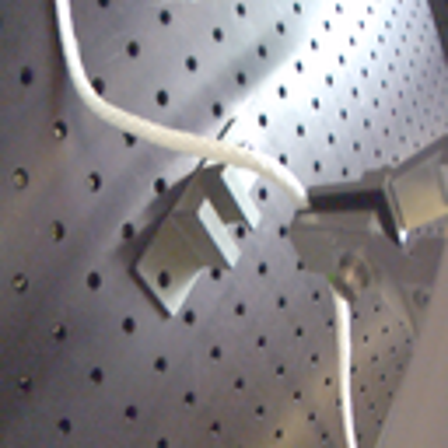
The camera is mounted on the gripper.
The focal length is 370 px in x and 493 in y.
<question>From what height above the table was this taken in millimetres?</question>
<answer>169</answer>
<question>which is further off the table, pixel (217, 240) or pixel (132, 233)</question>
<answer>pixel (217, 240)</answer>
